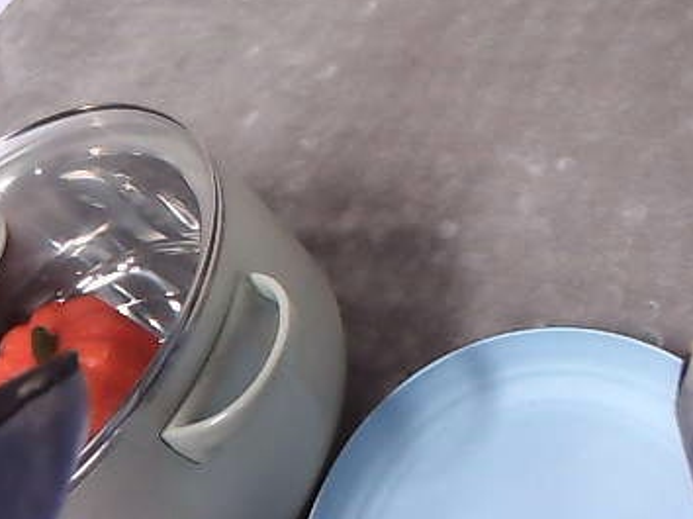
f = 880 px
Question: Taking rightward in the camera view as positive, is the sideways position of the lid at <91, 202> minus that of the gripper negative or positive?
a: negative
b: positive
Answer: a: negative

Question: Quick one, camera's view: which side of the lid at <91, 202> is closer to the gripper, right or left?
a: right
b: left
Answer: a: right

